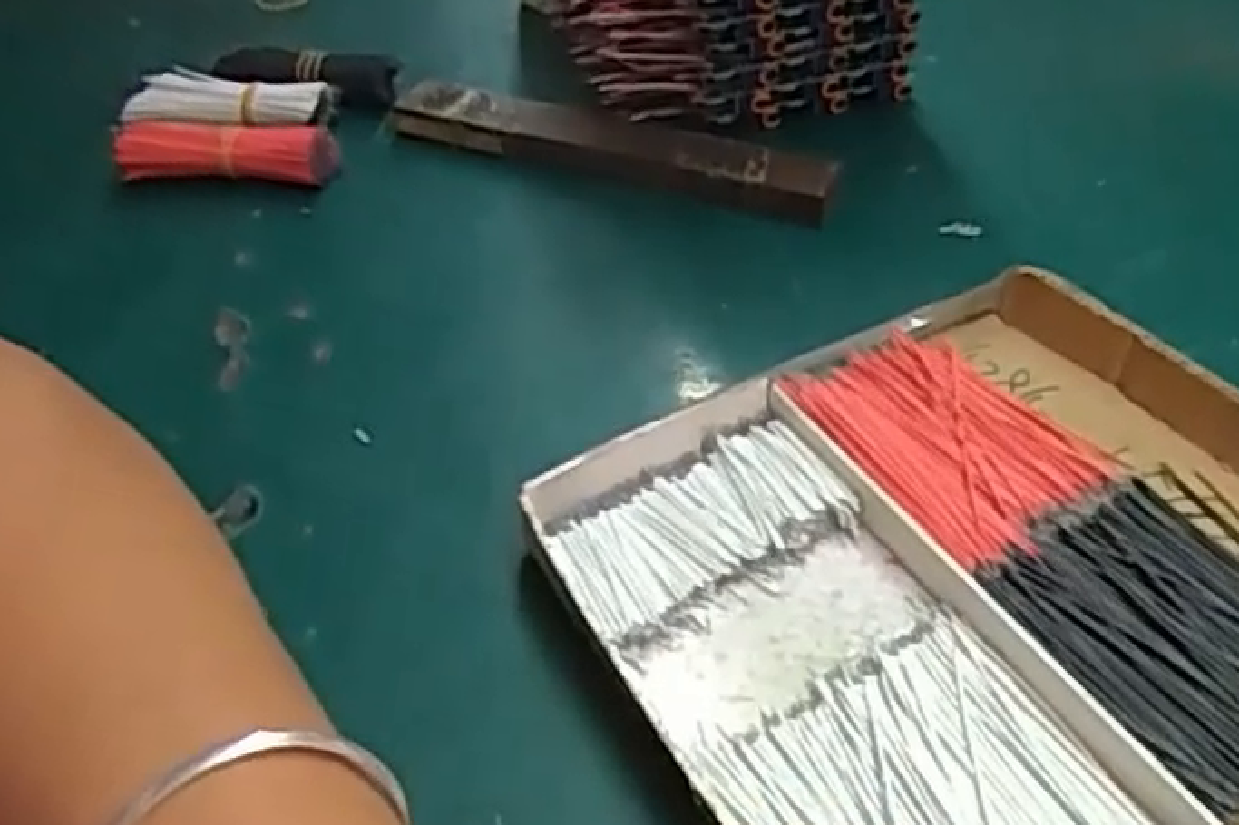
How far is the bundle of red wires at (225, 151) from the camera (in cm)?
51.8
